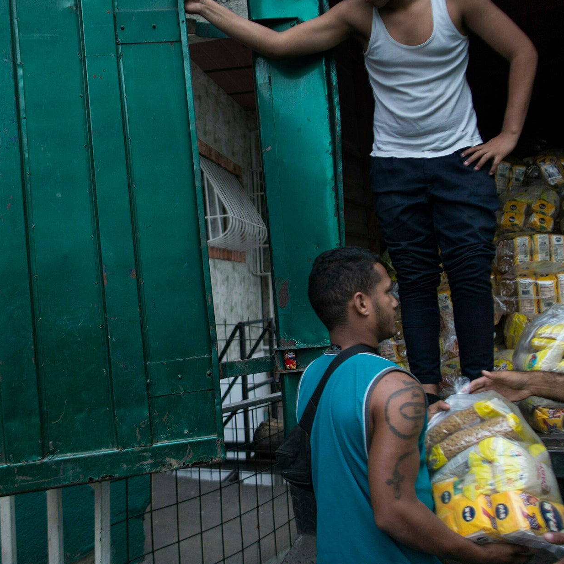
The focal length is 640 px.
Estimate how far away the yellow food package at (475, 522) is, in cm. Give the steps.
Opposite edges: (453, 498), (500, 539)
True size: about 15.6 cm
Size in pixels = sqrt((500 - 453)^2 + (539 - 498)^2) = 62 px
Distance from the camera = focal length * true size / size in pixels = 640 * 15.6 / 62 = 161.0 cm
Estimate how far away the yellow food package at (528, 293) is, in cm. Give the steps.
Opposite edges: (526, 274), (528, 315)
True size: about 21.7 cm
Size in pixels = sqrt((528 - 526)^2 + (315 - 274)^2) = 41 px
Distance from the camera = focal length * true size / size in pixels = 640 * 21.7 / 41 = 338.7 cm
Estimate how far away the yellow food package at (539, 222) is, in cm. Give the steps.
Opposite edges: (525, 223), (553, 222)
True size: about 16.6 cm
Size in pixels = sqrt((553 - 525)^2 + (223 - 222)^2) = 28 px
Distance from the camera = focal length * true size / size in pixels = 640 * 16.6 / 28 = 379.4 cm
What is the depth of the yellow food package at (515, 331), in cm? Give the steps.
Opposite edges: (524, 314), (506, 347)
True size: about 19.3 cm
Size in pixels = sqrt((524 - 506)^2 + (347 - 314)^2) = 38 px
Distance from the camera = focal length * true size / size in pixels = 640 * 19.3 / 38 = 325.1 cm
